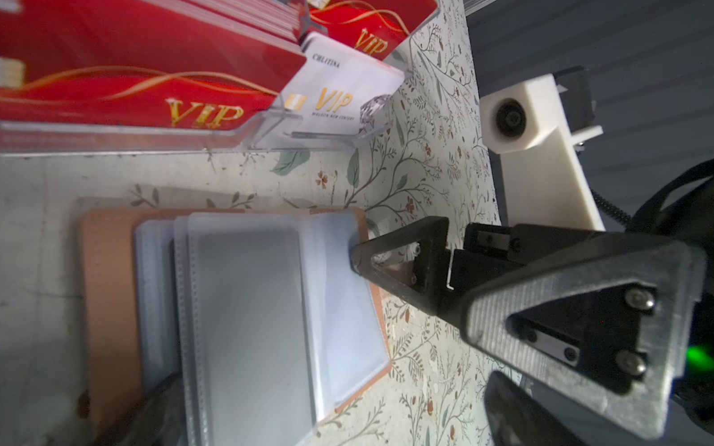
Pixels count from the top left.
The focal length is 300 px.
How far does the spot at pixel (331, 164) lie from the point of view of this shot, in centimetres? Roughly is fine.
20 cm from the camera.
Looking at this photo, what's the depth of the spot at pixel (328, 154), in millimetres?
194 mm from the camera.
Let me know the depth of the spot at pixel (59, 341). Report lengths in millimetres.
80 mm.
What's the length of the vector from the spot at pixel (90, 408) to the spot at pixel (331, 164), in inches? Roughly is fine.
It's about 6 in.
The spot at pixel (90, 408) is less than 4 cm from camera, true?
No
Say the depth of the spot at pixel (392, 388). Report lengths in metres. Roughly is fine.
Depth: 0.22 m.
